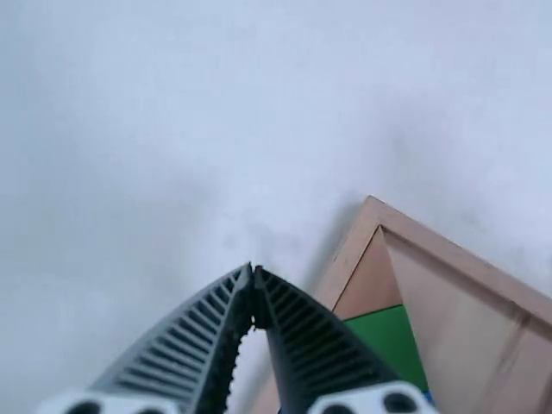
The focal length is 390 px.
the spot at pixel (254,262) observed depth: 0.17 meters
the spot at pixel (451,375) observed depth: 0.17 meters
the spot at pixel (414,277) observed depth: 0.18 meters
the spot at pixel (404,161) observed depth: 0.18 meters
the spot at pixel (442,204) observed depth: 0.18 meters
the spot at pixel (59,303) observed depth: 0.17 meters
